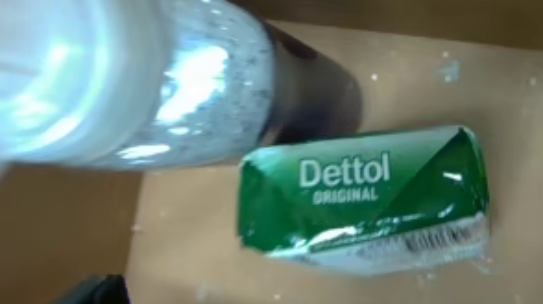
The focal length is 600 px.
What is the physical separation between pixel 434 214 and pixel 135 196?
0.496ft

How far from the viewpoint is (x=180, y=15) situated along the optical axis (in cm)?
13.3

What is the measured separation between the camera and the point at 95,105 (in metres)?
0.12

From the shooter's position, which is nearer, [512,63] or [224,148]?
[224,148]

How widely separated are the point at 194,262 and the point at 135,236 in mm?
28

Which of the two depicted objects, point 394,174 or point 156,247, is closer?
point 394,174

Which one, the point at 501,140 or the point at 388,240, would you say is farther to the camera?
the point at 501,140

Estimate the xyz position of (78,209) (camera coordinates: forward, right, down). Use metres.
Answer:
(0.233, -0.070, 0.020)

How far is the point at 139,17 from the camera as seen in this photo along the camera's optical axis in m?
0.12

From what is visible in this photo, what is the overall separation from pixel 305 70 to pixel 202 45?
43 millimetres

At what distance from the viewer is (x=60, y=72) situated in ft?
0.38

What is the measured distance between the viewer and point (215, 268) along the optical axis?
244 mm

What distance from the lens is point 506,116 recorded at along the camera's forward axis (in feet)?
0.68

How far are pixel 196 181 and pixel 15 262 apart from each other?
0.229ft

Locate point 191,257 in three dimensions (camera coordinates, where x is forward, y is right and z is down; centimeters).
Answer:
(24.8, -3.1, 4.1)

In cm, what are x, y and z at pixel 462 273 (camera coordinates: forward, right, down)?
(21.3, 6.8, 4.3)

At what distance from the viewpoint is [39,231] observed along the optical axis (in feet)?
0.71

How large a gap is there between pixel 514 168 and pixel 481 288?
44mm

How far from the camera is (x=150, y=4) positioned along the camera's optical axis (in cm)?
12.9

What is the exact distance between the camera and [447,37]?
0.21 m

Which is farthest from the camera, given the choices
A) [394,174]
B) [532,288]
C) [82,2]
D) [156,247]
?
[156,247]

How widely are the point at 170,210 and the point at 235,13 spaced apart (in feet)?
0.43

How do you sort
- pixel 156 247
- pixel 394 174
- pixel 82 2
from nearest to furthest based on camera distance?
pixel 82 2
pixel 394 174
pixel 156 247
